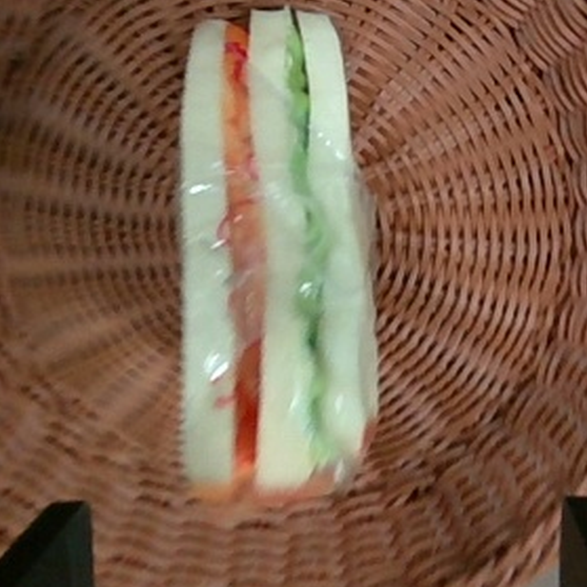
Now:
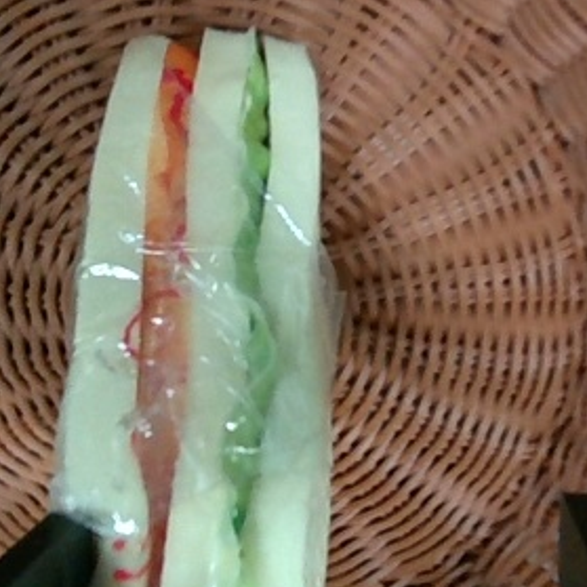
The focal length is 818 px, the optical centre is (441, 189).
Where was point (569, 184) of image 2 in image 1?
[547, 104]
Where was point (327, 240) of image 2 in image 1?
[363, 164]
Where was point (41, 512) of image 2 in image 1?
[162, 405]
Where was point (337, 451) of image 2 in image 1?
[387, 332]
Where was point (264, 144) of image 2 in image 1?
[304, 91]
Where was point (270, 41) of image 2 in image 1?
[301, 14]
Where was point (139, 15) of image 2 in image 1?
[203, 6]
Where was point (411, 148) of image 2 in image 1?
[420, 86]
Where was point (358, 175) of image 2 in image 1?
[382, 111]
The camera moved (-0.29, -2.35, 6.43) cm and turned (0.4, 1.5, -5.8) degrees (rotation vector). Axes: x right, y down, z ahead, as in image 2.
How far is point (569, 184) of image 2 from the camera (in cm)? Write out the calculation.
In image 1: (547, 104)
Lens distortion: small
Corrected for the turn = (547, 104) rotated by (-0.4, -1.5, 5.8) degrees = (533, 120)
Shift in y = 120 - 184 = -64 px
Pixels from centre = 120 - 189 = -69 px
Depth = (focal length * move down - pixels from centre * move ahead) / shift = (818 * (-2.35) - (-69) * 6.43) / (-64) = (-1922.3 - (-443.67)) / (-64) = -1478.63 / (-64) = 23.1 cm
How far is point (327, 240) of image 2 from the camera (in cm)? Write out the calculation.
In image 1: (363, 164)
Lens distortion: small
Corrected for the turn = (363, 164) rotated by (-0.4, -1.5, 5.8) degrees = (344, 161)
Shift in y = 161 - 240 = -79 px
Pixels from centre = 161 - 189 = -28 px
Depth = (focal length * move down - pixels from centre * move ahead) / shift = (818 * (-2.35) - (-28) * 6.43) / (-79) = (-1922.3 - (-180.04)) / (-79) = -1742.26 / (-79) = 22.1 cm
